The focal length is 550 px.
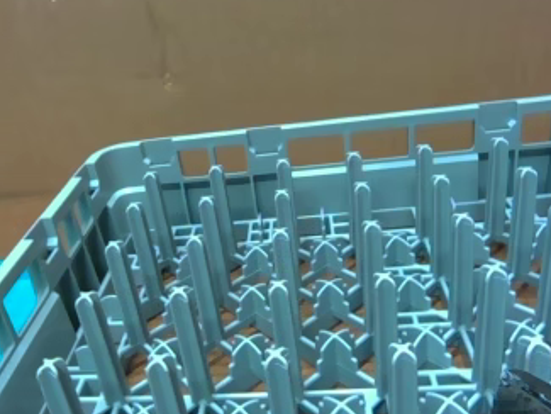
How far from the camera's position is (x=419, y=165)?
0.439 metres

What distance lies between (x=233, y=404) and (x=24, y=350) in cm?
12.6

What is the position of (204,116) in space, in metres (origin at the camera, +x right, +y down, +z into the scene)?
(-0.080, -0.101, 0.605)

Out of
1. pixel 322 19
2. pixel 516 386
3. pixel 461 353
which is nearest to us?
pixel 516 386

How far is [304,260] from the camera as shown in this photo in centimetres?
45.8

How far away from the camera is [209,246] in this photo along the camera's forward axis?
425mm

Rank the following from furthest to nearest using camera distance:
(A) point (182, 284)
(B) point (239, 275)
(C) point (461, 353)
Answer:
(B) point (239, 275) → (A) point (182, 284) → (C) point (461, 353)

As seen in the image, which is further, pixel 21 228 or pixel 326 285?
pixel 21 228

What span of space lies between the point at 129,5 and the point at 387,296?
1.392 ft

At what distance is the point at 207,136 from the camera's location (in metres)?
0.468

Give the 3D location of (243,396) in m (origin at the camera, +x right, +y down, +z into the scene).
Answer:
(-0.019, 0.109, 0.320)

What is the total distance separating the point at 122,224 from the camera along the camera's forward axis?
1.533 ft

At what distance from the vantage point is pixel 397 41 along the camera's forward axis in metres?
0.558

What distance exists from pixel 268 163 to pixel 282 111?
0.471ft

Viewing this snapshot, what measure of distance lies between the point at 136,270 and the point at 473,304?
0.864 ft

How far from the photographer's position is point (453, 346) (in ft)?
1.139

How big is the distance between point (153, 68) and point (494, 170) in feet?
1.157

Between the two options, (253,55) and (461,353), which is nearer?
(461,353)

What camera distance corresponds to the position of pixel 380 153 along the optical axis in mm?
616

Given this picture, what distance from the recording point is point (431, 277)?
408 millimetres

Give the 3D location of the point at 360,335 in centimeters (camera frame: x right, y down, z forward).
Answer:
(5.4, 8.4, 36.9)

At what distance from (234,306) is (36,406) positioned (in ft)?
0.503

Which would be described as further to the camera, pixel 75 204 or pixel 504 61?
pixel 504 61
